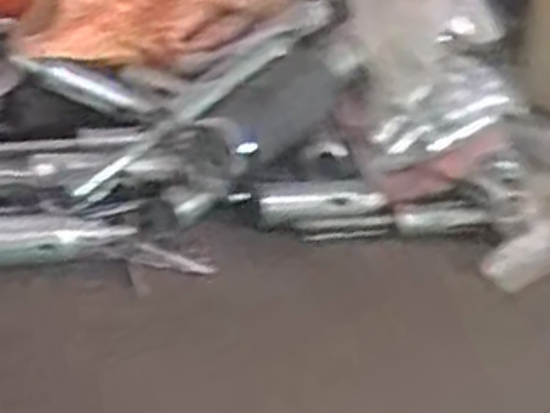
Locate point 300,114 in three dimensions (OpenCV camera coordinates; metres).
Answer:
(0.015, -0.053, 0.578)

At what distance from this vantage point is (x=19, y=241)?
0.50 meters

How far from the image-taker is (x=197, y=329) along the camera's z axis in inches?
19.01

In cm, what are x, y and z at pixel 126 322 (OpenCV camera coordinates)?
(-7.0, 5.4, 47.3)

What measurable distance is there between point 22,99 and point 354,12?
0.691 ft

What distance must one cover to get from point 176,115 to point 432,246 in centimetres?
15.8

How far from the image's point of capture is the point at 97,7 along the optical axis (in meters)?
0.58

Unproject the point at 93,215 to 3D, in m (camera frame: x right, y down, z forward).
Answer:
(-0.095, 0.005, 0.522)

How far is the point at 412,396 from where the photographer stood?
0.46m

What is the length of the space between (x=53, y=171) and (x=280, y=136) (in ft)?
0.42

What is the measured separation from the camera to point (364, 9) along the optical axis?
62.0 cm

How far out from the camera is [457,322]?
0.52 meters

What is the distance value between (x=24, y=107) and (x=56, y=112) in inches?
0.76

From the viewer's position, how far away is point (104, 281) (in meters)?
0.50

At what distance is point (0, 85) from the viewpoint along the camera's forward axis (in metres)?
0.54

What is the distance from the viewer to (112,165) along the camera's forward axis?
519 mm

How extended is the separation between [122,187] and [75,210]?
1.12 inches

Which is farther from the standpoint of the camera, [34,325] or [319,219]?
[319,219]

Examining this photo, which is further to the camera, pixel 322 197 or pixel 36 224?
pixel 322 197

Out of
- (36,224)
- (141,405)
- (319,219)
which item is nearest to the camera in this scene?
(141,405)

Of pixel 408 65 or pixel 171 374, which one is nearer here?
pixel 171 374

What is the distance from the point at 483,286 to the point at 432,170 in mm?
76

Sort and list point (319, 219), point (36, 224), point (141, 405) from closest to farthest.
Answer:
point (141, 405), point (36, 224), point (319, 219)
